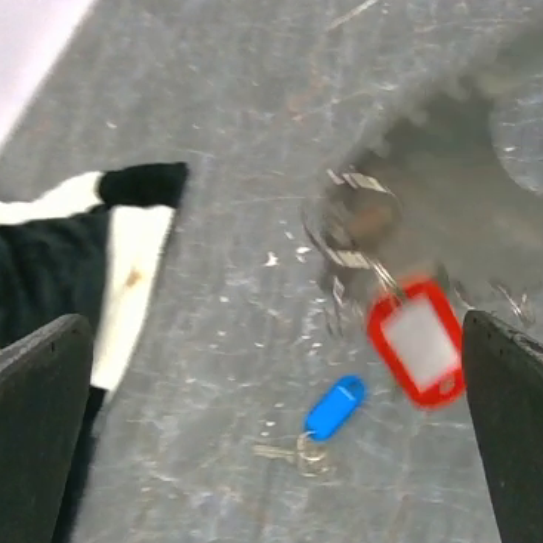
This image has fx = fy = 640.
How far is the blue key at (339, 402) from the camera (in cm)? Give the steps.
Actual size ≈ 5.0 cm
Edge pixels: (308, 437), (360, 379)
Apparent size = sqrt((360 - 308)^2 + (437 - 379)^2) = 78 px
Depth = focal length * actual size / apparent size = 640 * 5.0 / 78 = 41.0 cm
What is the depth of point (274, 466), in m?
0.41
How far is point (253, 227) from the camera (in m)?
0.49
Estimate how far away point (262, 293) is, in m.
0.47
